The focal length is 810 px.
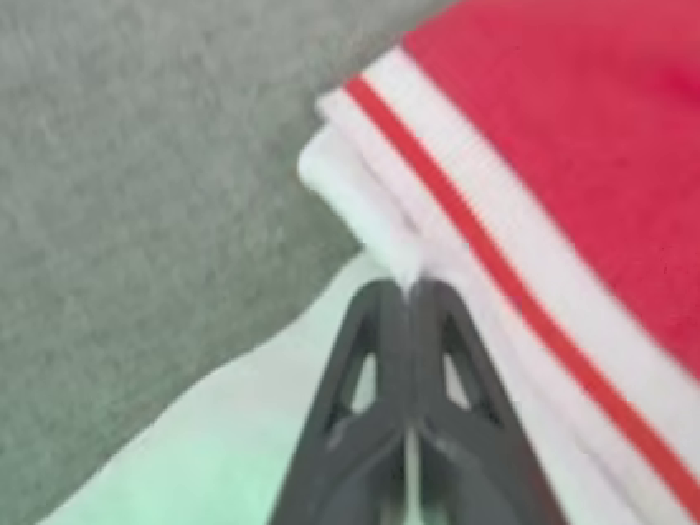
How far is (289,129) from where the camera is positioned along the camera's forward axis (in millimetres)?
163

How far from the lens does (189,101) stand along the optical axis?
0.164m

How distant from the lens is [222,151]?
6.36 inches

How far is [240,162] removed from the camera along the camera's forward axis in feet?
0.528

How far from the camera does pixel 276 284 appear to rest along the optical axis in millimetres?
156

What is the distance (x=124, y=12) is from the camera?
6.57 inches
